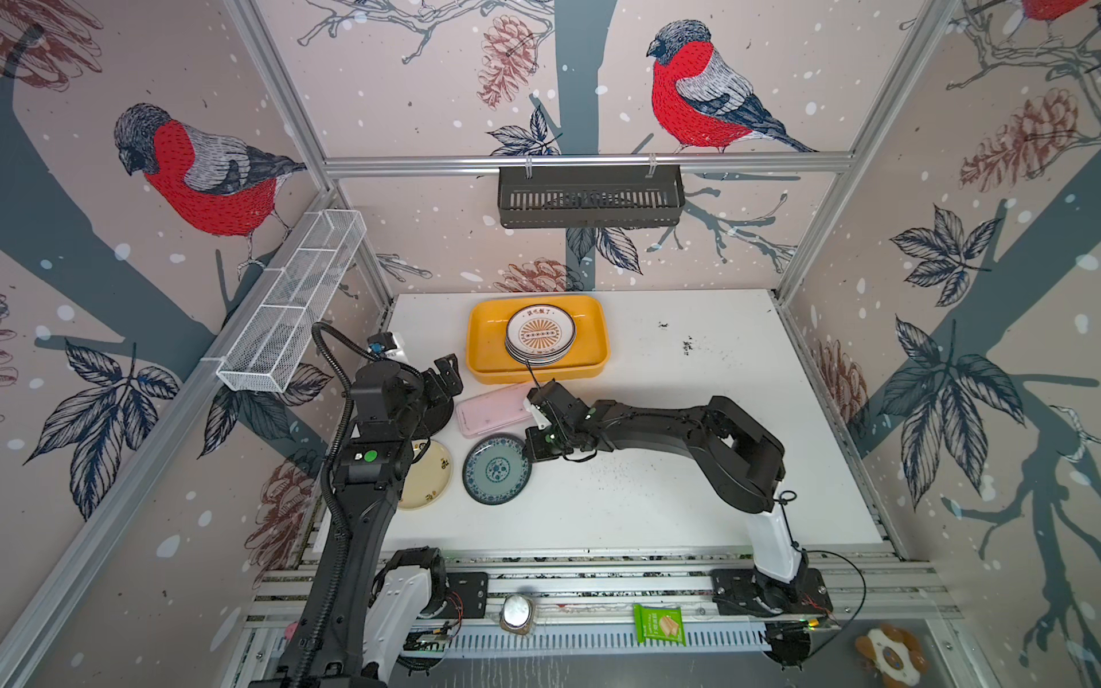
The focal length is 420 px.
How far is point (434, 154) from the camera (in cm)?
93.8
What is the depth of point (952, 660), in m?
0.690
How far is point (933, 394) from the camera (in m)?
0.746
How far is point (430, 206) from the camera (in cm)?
105.5
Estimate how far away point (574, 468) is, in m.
0.892
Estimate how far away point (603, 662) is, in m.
0.688
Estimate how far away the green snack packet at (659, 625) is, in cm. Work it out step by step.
Real span ≈ 8.6 cm
Opposite edges: (633, 623), (685, 627)
Apparent span = √((685 − 633)² + (627 − 623)²) = 52 px
Depth = focal length × real span ÷ apparent span = 420 × 8.6 ÷ 52 = 69.5 cm
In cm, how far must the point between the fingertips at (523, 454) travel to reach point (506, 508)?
11.2
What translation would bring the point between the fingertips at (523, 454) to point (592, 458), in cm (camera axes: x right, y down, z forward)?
14.2, -2.4, -11.2
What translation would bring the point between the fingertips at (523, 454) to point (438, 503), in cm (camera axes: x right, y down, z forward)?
-16.5, 8.4, -5.5
